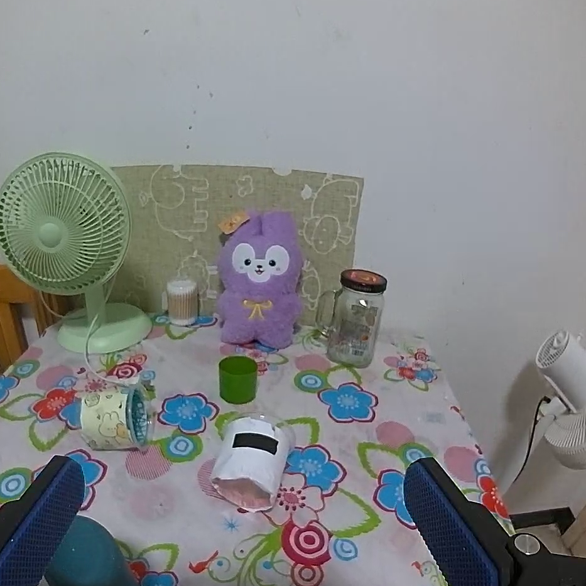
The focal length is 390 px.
Q: Suppose the purple plush leans over sideways onto the green fan. Which side of the purple plush should be propped, right or left, camera's view?
A: left
Q: Someone meant to say 'the right one' of the purple plush and the green fan, as the camera sees them, but said 'the left one' by mistake. Which did they intend, the purple plush or the green fan?
A: the purple plush
